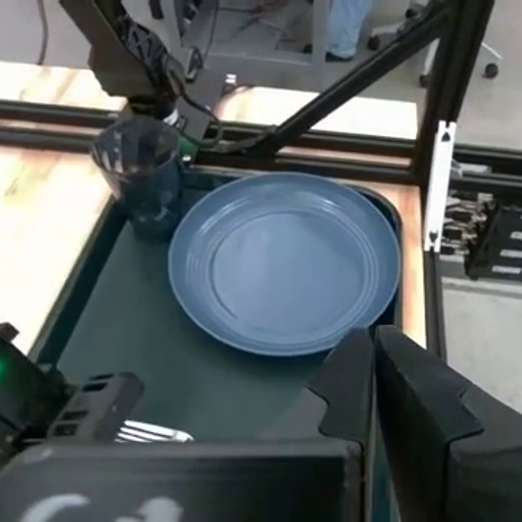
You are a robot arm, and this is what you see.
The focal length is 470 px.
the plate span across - 0.252 meters
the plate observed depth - 0.559 meters
